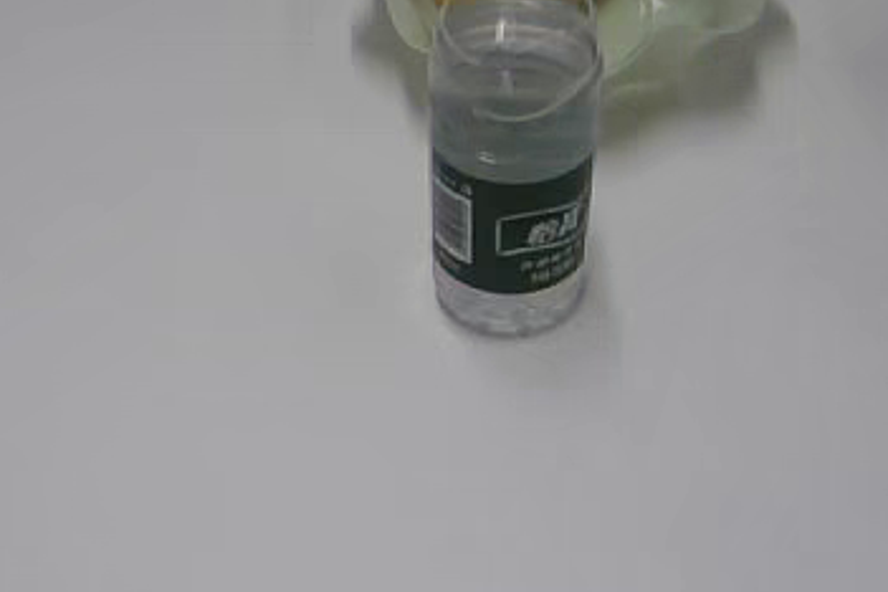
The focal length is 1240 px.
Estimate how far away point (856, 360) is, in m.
0.468
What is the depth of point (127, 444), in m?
0.442
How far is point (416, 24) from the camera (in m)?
0.545
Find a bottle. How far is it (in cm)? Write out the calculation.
Pixel: (517, 64)
Endpoints: (431, 89), (598, 89)
Span in the image = 598 - 431 = 167 px
Actual span ~ 5.5 cm
Depth = focal length * actual span / span in the image = 1240 * 5.5 / 167 = 40.8 cm
